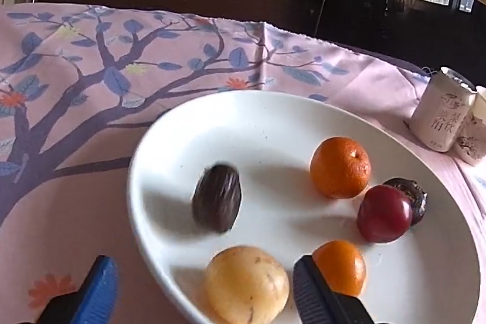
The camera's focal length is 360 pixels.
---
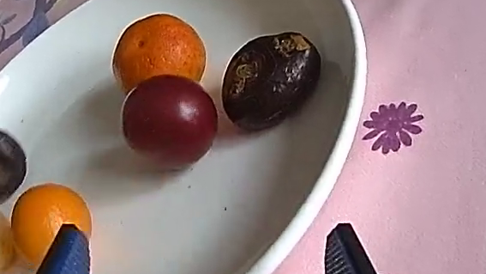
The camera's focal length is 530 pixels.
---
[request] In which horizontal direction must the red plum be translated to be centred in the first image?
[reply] left
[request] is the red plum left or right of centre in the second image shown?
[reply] left
